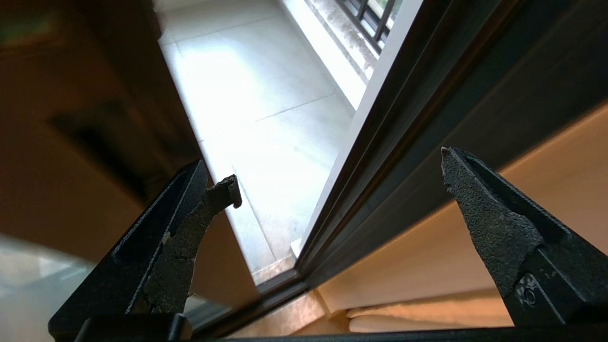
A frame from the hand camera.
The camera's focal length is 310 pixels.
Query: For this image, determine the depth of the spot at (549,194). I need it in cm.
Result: 22.2 centimetres
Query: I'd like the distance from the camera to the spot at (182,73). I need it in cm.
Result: 146.9 centimetres
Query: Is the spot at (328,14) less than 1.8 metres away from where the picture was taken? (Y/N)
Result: Y
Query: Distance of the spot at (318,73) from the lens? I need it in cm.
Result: 162.3 centimetres
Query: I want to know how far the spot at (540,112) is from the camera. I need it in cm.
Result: 19.2 centimetres
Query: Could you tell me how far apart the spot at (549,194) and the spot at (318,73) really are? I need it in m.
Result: 1.508 metres
